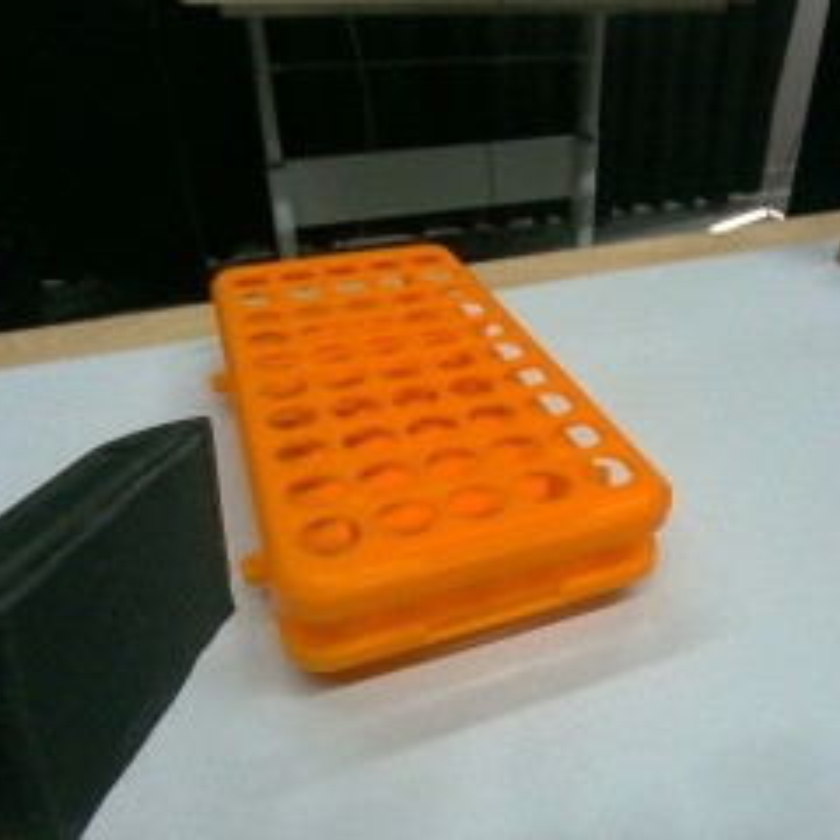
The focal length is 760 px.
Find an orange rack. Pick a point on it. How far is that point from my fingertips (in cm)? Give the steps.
Where the fingertips would meet: at (583, 472), depth ≈ 11.4 cm
Orange rack: at (463, 498), depth ≈ 23.9 cm
Forward = object depth − fingertip depth = 23.9 − 11.4 = 12.5 cm
Right of the fingertips ≈ -2.7 cm
Down from the fingertips ≈ 1.7 cm
Distance = √(forward² + right² + down²) = √(12.5² + (-2.7)² + 1.7²) = 12.9 cm
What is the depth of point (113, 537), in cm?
6.9
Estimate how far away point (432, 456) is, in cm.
25.6
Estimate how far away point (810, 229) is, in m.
0.673
